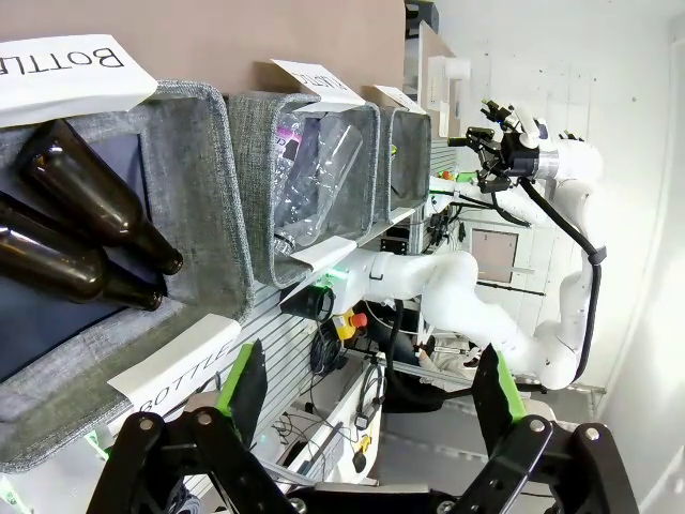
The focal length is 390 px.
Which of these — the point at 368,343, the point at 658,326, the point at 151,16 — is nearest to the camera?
the point at 151,16

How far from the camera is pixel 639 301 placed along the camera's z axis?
2235 mm

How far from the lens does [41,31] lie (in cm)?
19.4

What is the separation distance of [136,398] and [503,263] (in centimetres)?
220.3

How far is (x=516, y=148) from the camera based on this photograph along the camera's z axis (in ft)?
2.171

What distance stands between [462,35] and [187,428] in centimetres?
297.1

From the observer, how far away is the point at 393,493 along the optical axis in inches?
3.08

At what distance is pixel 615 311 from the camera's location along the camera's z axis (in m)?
2.350

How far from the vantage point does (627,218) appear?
7.115ft

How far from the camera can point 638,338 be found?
7.223 ft

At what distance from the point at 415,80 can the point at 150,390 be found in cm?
156.6

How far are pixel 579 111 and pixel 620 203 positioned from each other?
69.9 cm

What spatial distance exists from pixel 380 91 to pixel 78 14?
603 mm

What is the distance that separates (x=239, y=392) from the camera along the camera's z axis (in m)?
0.116

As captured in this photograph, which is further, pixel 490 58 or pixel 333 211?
pixel 490 58

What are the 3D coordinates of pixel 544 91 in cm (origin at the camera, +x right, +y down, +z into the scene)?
(144.5, -119.6, 221.8)

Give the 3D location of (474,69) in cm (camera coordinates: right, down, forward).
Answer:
(99.4, -138.9, 238.8)

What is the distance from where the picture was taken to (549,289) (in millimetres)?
2478

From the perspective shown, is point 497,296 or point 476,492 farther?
point 497,296

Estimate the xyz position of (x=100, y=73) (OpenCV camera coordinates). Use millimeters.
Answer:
(-158, -130, 206)

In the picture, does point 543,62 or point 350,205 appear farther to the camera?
point 543,62

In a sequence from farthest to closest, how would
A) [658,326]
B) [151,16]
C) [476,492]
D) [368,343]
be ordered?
1. [658,326]
2. [368,343]
3. [151,16]
4. [476,492]

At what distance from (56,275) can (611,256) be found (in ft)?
9.854
